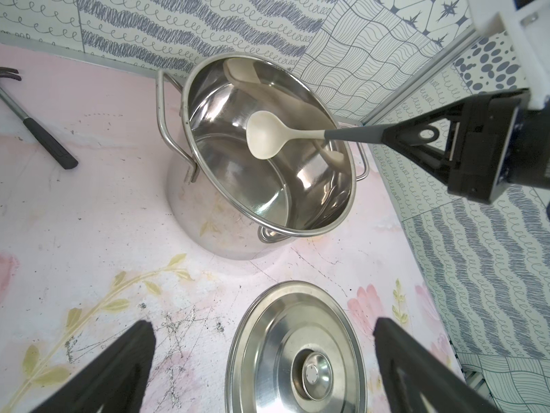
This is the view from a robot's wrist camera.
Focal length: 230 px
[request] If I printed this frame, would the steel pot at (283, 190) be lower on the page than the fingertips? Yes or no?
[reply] No.
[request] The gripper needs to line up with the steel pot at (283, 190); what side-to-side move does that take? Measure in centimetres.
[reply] 4.2 centimetres right.
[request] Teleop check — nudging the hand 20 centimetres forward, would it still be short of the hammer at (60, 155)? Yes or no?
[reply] Yes.
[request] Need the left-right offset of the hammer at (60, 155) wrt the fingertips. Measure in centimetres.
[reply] 27.6 centimetres left.
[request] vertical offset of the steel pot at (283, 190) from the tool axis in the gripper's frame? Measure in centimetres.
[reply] 11.6 centimetres down.
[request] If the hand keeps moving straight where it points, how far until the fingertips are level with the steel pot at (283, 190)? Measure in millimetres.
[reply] 390 millimetres.
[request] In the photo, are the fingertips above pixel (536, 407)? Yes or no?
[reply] Yes.
